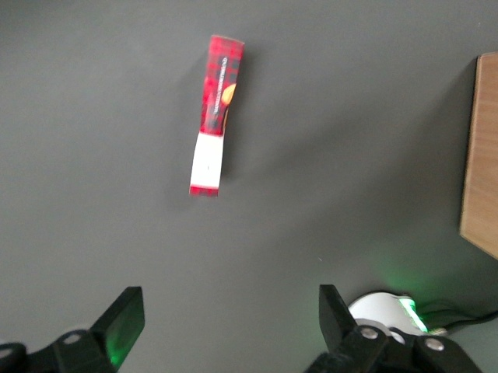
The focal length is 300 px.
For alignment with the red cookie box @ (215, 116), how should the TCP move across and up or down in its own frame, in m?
0.032 metres left / 0.108 metres up.
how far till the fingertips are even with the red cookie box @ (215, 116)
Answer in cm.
25.0 centimetres.
